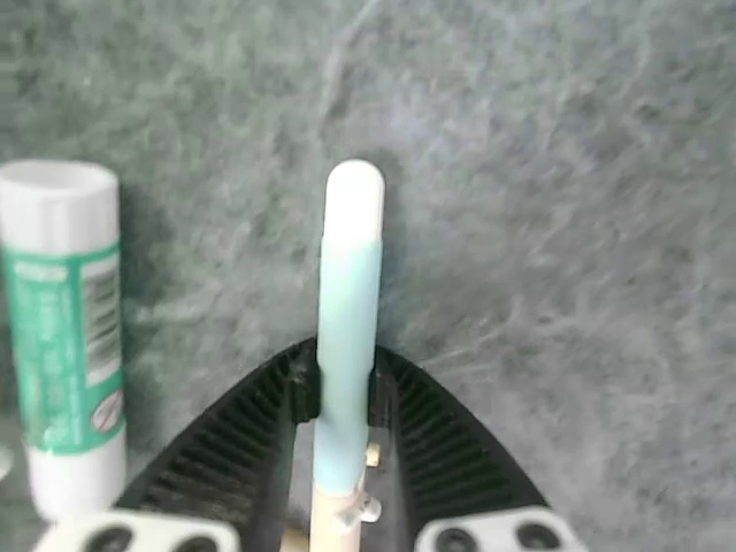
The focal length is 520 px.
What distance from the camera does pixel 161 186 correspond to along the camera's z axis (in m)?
0.106

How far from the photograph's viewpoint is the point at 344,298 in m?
0.104

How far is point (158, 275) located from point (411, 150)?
6.1cm

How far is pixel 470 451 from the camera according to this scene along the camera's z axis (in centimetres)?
9.3

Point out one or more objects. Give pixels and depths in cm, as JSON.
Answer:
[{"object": "pale blue pen", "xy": [351, 265], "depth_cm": 10.1}, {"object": "glue stick", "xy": [68, 335], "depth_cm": 9.9}]

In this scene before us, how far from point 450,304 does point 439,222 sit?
0.019 m

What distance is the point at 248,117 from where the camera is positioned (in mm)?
101

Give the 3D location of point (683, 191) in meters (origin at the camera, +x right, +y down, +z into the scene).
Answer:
(0.062, -0.017, 0.106)

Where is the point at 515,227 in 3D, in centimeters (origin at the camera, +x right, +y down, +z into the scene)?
(2.8, -1.0, 10.8)

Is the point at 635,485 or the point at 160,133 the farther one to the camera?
the point at 635,485

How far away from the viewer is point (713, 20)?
0.095 meters

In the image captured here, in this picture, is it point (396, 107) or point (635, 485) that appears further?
point (635, 485)

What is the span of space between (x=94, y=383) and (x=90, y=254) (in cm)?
2.9

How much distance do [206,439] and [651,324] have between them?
0.318 feet

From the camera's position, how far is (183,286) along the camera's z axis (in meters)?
0.114

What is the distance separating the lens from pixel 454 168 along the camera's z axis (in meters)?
0.104

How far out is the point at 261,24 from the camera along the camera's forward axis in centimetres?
9.5
